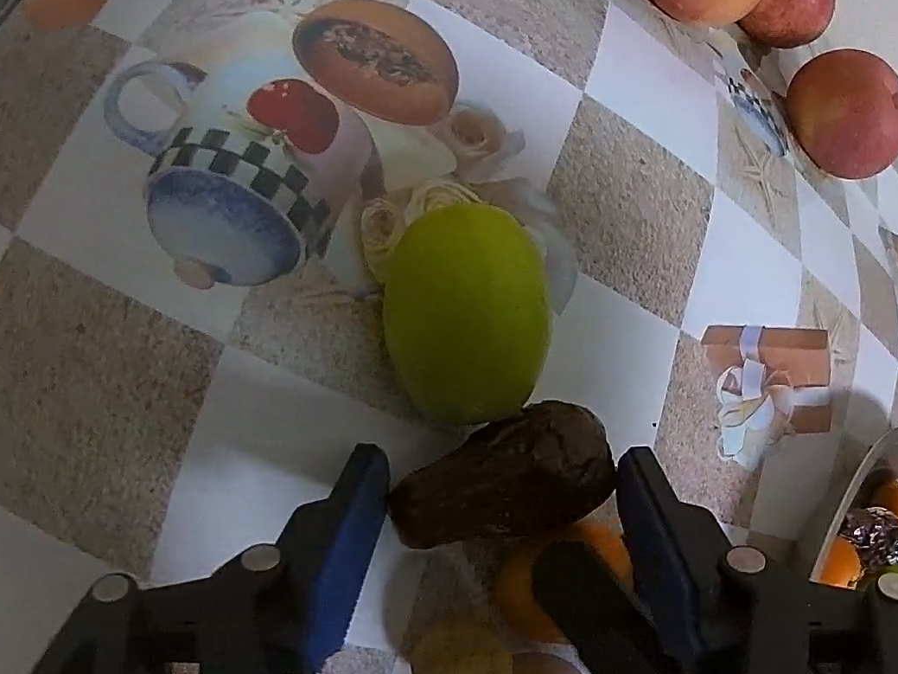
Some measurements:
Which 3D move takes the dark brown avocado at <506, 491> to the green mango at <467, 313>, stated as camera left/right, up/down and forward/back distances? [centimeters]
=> left 0.8; up 4.0; back 0.6
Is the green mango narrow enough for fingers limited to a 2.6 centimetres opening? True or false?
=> False
